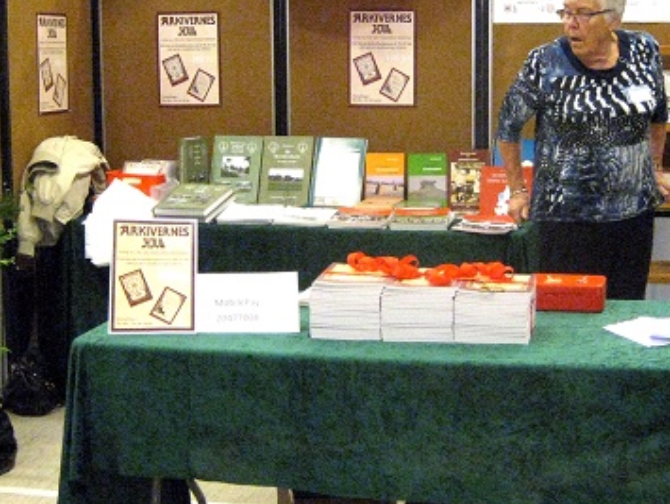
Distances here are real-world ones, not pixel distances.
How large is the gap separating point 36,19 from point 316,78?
102 centimetres

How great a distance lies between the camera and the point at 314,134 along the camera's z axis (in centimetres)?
468

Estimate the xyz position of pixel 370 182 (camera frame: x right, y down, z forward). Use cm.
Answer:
(13, -24, 437)

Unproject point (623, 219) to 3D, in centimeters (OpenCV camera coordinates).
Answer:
(78, -9, 334)

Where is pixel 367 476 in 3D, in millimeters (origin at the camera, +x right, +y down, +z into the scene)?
(65, 445, 2516)

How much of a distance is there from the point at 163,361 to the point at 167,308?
13 cm

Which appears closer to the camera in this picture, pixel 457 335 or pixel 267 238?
pixel 457 335

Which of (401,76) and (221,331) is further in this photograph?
(401,76)

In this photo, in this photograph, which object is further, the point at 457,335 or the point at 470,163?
the point at 470,163

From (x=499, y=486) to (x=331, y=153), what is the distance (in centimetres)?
213

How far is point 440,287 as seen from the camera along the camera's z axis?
251 cm

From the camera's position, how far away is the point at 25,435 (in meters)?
4.22

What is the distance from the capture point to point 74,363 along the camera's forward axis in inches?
103

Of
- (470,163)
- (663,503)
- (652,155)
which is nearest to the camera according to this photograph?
(663,503)

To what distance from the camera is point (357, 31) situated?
455 cm

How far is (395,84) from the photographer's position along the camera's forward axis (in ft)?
15.0

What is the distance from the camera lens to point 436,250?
3821 millimetres

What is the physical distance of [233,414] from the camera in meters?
2.55

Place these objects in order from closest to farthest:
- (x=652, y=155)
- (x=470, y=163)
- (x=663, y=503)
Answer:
(x=663, y=503)
(x=652, y=155)
(x=470, y=163)

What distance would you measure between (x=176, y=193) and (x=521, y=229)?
46.6 inches

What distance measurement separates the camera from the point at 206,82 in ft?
15.6

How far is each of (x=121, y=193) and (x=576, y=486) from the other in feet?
7.35

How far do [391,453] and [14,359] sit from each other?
234 centimetres
